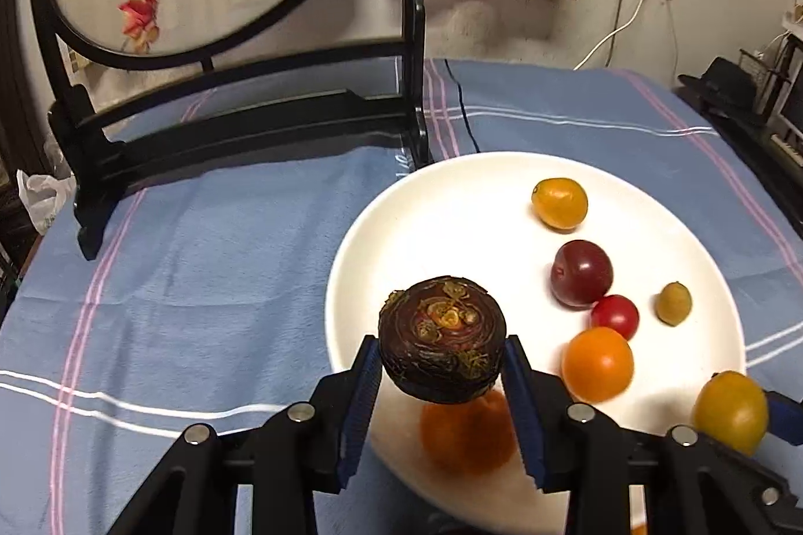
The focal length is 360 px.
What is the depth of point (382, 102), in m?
0.276
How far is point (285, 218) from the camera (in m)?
0.256
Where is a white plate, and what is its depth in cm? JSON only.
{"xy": [445, 201], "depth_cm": 24.7}
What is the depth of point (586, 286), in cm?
18.8
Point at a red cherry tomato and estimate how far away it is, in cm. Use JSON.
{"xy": [614, 317], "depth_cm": 17.5}
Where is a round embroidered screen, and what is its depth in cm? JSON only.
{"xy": [225, 132], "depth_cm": 25.9}
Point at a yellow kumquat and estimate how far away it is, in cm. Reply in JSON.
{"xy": [559, 203], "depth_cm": 23.3}
